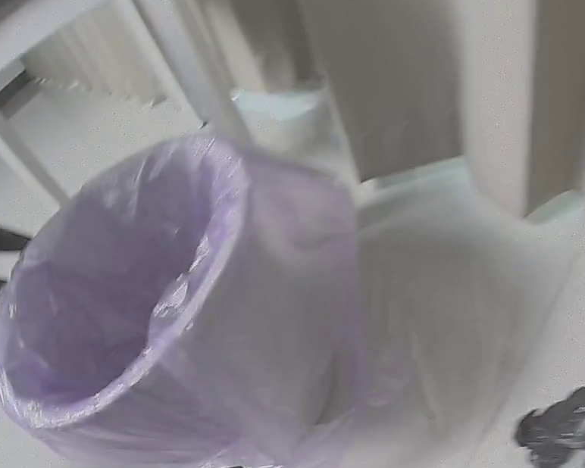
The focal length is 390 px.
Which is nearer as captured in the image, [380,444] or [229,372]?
[229,372]

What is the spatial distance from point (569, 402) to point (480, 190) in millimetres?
296

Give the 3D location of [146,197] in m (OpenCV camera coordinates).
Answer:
(-0.122, -0.031, 0.335)

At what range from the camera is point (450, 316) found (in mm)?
390

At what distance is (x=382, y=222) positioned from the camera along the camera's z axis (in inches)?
20.29

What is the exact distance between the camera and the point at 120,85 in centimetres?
121.8

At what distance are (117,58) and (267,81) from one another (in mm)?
495

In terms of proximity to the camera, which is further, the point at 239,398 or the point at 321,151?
the point at 321,151

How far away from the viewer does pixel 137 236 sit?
0.352 m

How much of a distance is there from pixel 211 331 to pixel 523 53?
0.294 m

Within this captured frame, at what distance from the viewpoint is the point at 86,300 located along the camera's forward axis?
34.0 centimetres

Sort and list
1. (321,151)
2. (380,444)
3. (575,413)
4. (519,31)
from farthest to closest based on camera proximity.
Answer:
1. (321,151)
2. (380,444)
3. (519,31)
4. (575,413)

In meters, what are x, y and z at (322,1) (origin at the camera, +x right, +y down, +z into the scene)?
(0.018, -0.237, 0.379)

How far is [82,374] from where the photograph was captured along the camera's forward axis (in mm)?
310

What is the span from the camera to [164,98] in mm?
1098

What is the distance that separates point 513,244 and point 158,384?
0.399 metres

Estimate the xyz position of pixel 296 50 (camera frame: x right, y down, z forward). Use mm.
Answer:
(-6, -348, 736)

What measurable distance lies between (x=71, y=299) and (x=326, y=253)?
0.226 metres

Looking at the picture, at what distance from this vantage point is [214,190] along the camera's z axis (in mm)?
273

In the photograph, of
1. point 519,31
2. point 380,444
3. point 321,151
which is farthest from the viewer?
point 321,151

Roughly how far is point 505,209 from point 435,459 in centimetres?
28.6

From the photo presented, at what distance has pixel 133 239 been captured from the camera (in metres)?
0.352

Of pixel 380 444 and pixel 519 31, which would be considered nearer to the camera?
pixel 519 31
